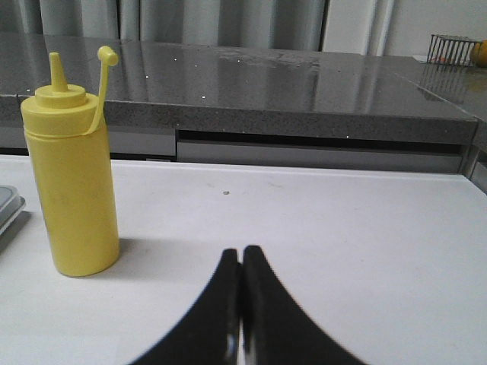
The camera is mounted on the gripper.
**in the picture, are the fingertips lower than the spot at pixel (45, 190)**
Yes.

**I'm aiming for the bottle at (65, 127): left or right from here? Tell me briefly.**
Should be left.

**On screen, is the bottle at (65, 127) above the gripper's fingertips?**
Yes.

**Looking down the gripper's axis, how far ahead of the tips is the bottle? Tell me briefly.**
The bottle: 0.191 m.

